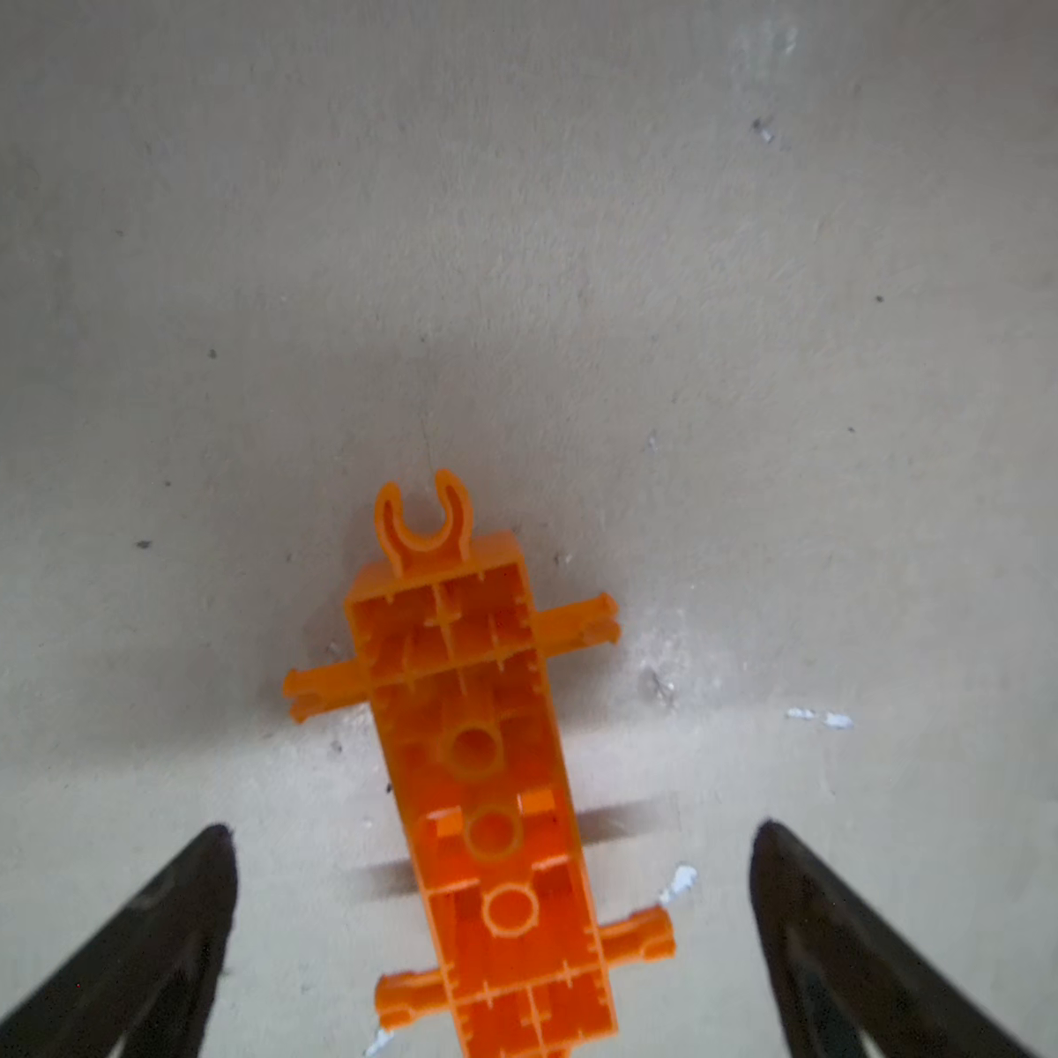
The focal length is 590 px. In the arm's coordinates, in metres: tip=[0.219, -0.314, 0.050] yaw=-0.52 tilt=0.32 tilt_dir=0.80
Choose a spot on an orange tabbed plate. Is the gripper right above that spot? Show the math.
Orange tabbed plate: pixel (474, 778)
Spot straight below the gripper: (479, 790)
Offset right in the picture ≈ -0.001 m
Offset up in the picture ≈ 0.003 m
Picture right, in the arm's axes = (cos(yaw), sin(yaw)) = (cos(-0.52), sin(-0.52)) = (0.868, -0.497)
Picture up, in the arm's axes = (-sin(yaw), cos(yaw)) = (0.497, 0.868)
Move = offset right × picture right + offset up × picture up = -0.001 × (0.868, -0.497) + 0.003 × (0.497, 0.868) = (0.001, 0.003) m
Goal = tip + move = (0.219, -0.314) + (0.001, 0.003) = (0.220, -0.311) m
Length of the move = √(0.001² + 0.003²) = 0.003 m
Lined up (within 0.02 m)? 0.003 < 0.02, so yes
